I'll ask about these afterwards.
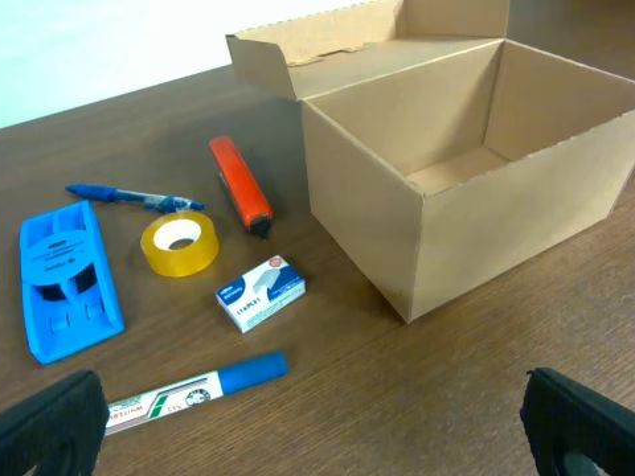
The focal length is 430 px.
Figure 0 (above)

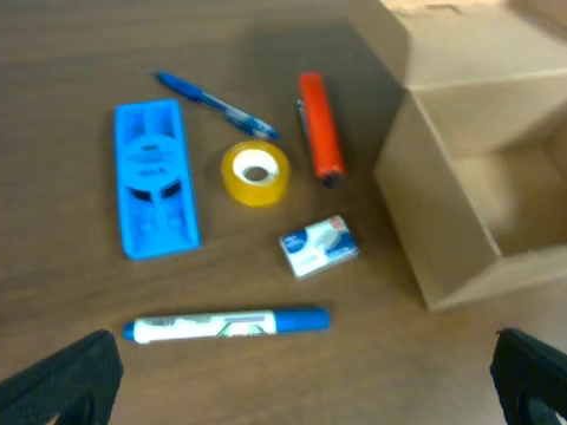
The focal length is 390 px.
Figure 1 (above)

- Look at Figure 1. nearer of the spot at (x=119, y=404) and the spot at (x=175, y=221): the spot at (x=119, y=404)
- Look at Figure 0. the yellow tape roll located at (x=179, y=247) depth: 32.6 cm
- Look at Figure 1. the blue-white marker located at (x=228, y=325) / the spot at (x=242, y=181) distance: 11.3 cm
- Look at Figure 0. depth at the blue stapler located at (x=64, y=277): 28.7 cm
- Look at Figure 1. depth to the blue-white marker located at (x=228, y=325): 26.3 cm
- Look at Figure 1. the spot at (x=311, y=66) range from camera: 41.1 cm
